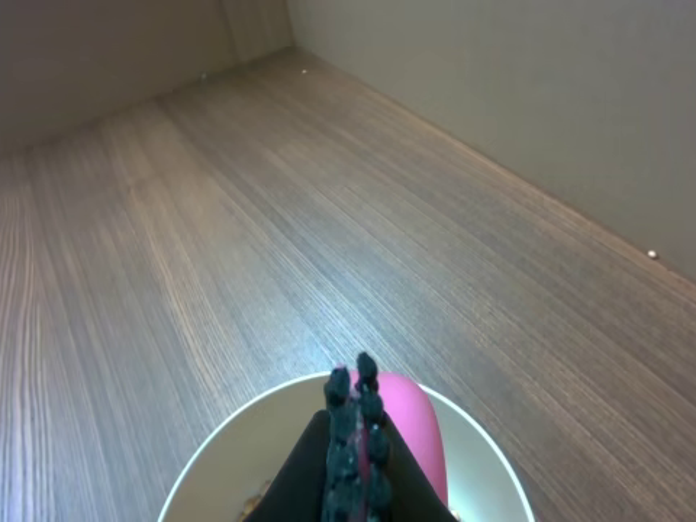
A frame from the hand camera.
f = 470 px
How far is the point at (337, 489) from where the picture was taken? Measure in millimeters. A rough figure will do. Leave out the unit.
67
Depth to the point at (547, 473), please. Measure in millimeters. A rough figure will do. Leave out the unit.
297
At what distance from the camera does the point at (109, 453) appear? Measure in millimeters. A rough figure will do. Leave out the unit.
357
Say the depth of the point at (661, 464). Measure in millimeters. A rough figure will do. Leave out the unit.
288
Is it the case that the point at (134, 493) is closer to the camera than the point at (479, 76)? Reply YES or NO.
YES
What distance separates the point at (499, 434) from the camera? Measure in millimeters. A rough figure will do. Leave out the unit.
319
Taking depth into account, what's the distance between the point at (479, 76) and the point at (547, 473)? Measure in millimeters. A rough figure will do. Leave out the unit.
376
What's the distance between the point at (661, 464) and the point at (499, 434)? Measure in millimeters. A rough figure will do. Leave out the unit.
98
